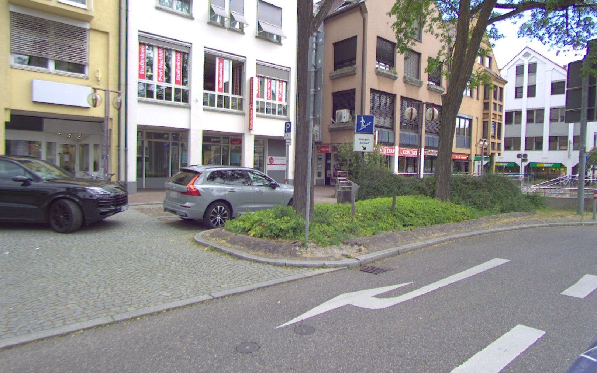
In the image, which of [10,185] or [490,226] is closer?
[10,185]

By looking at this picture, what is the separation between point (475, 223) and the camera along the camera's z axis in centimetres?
975

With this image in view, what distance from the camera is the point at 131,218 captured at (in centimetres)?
1062

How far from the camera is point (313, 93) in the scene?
270 inches

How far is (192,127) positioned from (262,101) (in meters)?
7.68

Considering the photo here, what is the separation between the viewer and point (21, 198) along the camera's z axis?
27.3ft

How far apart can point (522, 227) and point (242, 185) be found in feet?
25.8

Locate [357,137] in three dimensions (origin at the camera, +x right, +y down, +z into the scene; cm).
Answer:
(241, -193, 1494)

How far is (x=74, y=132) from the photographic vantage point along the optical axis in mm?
16942

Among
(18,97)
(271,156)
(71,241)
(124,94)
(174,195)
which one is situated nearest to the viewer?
(71,241)

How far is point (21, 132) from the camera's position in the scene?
15652 mm

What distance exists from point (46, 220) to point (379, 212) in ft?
25.8

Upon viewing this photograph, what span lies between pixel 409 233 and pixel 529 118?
48.1 meters

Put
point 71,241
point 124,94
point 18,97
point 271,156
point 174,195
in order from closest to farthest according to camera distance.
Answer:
point 71,241
point 174,195
point 18,97
point 124,94
point 271,156

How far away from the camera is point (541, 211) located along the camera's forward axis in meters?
13.4

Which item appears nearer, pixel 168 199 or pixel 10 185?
pixel 10 185

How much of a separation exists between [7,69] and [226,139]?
1136 cm

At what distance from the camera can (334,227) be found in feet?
25.3

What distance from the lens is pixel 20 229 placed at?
27.9 ft

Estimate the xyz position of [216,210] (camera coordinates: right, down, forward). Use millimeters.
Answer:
(-2194, 611, 9783)

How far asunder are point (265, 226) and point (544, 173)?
2200 inches

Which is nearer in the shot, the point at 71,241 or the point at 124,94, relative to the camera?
the point at 71,241

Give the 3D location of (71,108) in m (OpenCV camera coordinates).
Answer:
(-9.15, -3.04, 14.67)
